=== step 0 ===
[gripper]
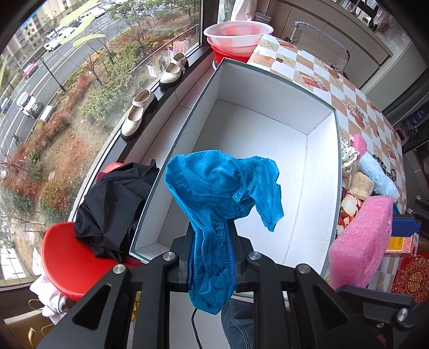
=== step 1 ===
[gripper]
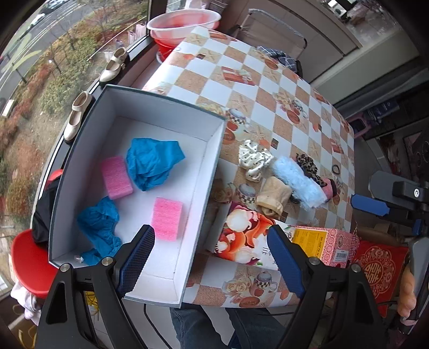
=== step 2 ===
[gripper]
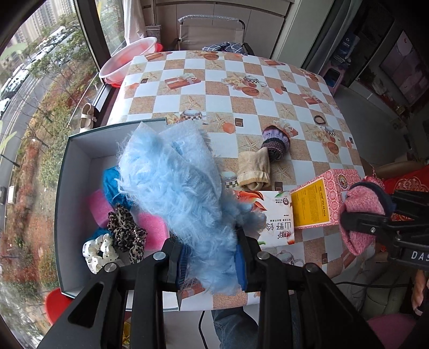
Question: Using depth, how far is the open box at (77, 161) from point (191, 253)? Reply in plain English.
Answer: It's about 12.6 inches.

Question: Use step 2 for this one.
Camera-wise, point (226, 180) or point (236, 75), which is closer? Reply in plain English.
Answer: Going with point (226, 180).

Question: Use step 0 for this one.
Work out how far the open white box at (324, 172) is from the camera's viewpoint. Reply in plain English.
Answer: Roughly 8.0 inches.

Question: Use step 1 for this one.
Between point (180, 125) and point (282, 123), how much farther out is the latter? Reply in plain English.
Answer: Estimated 4.4 inches.

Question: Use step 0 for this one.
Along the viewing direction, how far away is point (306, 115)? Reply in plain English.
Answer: Roughly 9.5 inches.

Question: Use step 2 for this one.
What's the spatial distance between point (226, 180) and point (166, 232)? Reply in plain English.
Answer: I get 6.0 inches.

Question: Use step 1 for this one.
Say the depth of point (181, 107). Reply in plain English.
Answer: Roughly 9.0 inches from the viewpoint.

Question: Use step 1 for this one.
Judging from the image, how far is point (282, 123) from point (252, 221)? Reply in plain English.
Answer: approx 11.4 inches

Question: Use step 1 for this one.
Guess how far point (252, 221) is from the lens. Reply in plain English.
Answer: 10.3 inches.

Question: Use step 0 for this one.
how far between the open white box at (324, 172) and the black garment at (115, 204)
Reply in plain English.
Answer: Around 18.3 inches, point to point.

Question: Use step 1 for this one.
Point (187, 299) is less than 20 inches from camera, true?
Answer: Yes.

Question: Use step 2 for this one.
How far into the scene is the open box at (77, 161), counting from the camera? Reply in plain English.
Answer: I'd say 10.0 inches.

